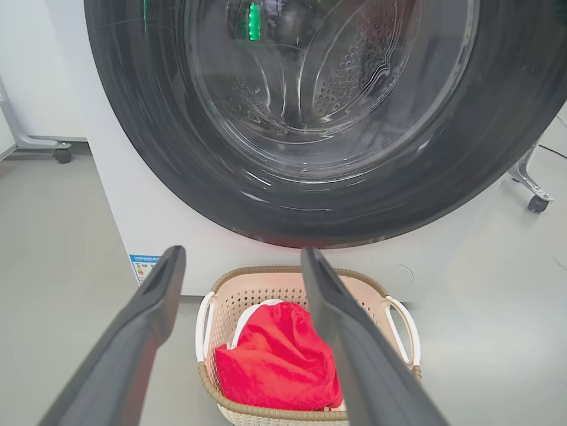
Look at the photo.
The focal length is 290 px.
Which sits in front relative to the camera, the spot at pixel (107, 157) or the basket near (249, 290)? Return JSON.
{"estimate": "spot at pixel (107, 157)"}
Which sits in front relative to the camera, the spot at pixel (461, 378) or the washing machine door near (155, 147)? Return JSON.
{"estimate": "washing machine door near (155, 147)"}
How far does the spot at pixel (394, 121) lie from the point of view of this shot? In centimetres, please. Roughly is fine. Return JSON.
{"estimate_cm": 40}
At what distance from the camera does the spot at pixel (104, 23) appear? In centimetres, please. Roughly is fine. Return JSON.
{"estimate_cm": 28}
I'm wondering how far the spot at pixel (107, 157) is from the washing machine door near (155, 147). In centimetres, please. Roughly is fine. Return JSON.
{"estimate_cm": 9}
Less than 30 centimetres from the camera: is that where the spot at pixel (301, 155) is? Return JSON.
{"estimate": false}
